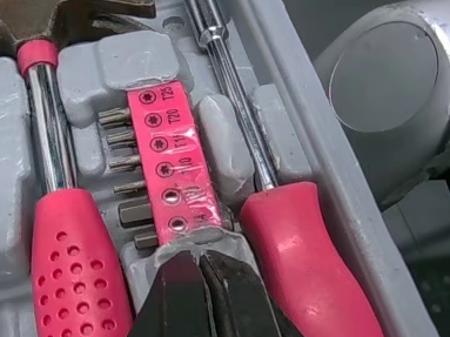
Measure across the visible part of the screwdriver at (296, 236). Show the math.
True size ≈ 1.6 cm
Opposite edges: (256, 255), (325, 224)
Size in the image = √((325 − 256)² + (255 − 224)²) = 76 px
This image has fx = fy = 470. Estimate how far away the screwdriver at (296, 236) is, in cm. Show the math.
Distance from the camera = focal length × true size ÷ size in the image = 470 × 1.6 ÷ 76 = 9.9 cm
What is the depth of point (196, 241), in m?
0.104
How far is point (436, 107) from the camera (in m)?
0.218
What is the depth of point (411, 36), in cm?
22.1
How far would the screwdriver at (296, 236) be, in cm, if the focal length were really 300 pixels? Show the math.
Distance from the camera = focal length × true size ÷ size in the image = 300 × 1.6 ÷ 76 = 6.3 cm
